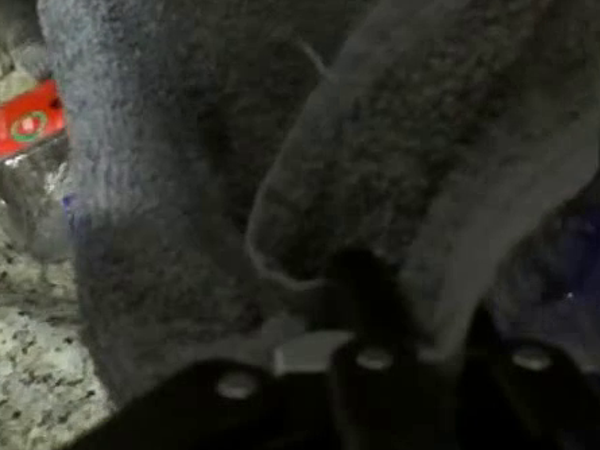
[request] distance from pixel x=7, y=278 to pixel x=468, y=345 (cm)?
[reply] Around 29.1 centimetres, point to point.
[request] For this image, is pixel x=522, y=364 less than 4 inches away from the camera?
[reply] No.
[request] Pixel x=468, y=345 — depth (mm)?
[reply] Pixel x=468, y=345 sits about 148 millimetres away.
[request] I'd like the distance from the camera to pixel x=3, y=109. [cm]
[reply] About 39.7 centimetres from the camera.
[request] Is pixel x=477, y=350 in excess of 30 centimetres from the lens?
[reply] No.
